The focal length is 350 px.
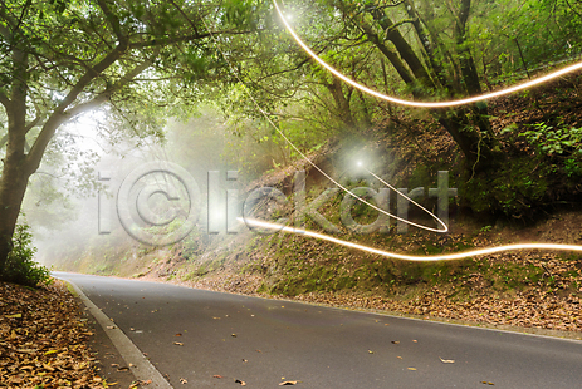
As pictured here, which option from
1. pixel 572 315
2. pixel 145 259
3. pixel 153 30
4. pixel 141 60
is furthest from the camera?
pixel 145 259

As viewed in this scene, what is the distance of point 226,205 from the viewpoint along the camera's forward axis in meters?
24.6

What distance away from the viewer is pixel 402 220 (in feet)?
39.5

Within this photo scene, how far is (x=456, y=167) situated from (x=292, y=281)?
22.6ft

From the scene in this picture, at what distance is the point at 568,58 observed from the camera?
11.1m

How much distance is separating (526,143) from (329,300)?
7.36 meters

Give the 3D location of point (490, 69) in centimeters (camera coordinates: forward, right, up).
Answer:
(1451, 786, 491)

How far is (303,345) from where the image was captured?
510 cm

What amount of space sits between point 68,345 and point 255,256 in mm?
12187

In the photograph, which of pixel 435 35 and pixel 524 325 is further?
pixel 435 35

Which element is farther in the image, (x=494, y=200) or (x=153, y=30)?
(x=494, y=200)

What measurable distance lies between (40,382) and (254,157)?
2254 cm

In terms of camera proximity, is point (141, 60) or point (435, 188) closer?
point (141, 60)

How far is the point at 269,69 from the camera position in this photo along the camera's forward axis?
10.1 m

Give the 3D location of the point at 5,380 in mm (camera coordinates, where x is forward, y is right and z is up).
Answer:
(3239, -2747, -1798)

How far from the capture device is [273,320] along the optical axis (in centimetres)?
706

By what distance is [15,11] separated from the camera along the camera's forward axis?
786 centimetres

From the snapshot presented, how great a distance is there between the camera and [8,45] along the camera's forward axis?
15.6ft

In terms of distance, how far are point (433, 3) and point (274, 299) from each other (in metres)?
10.2

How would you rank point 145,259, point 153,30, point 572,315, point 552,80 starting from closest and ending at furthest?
point 153,30, point 572,315, point 552,80, point 145,259

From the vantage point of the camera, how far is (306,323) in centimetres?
686

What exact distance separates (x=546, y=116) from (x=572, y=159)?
231cm

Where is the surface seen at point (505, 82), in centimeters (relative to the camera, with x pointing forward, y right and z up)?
(1336, 778, 406)
